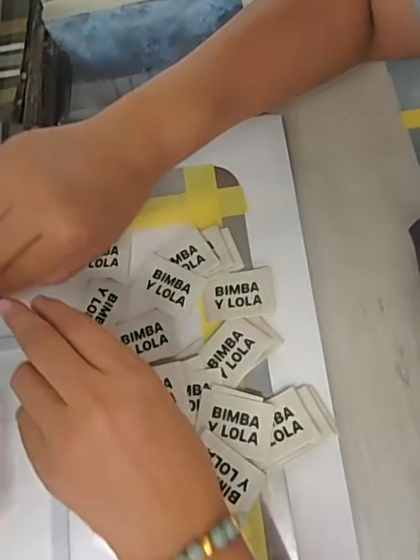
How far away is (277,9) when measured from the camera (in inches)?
12.29

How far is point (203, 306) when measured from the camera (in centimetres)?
32.5

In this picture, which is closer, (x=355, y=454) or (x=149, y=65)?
(x=355, y=454)

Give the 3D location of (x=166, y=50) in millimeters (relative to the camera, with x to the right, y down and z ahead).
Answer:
(-39, -202, 397)

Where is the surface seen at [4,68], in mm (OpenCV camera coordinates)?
(-166, -171, 367)

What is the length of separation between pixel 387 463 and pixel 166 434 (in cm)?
16.4

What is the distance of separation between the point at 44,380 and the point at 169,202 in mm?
175

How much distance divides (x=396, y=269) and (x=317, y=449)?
0.143m

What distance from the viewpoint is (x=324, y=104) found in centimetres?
38.2

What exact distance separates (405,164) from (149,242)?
0.215 meters

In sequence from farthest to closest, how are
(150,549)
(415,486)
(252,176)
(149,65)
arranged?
(149,65) → (252,176) → (415,486) → (150,549)

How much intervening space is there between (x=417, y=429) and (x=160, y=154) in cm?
24.8

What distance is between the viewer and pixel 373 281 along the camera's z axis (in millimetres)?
337

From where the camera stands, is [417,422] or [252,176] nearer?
[417,422]

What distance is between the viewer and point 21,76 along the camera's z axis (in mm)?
364

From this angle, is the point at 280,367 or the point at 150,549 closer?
the point at 150,549

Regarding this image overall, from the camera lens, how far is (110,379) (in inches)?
8.65

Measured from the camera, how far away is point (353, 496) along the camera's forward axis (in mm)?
296

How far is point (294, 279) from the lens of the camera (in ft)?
1.064

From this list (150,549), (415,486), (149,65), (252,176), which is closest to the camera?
(150,549)

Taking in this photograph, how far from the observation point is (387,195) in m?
0.355

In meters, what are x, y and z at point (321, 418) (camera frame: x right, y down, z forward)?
(0.070, 0.086, 0.289)

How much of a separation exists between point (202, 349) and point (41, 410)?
121 mm
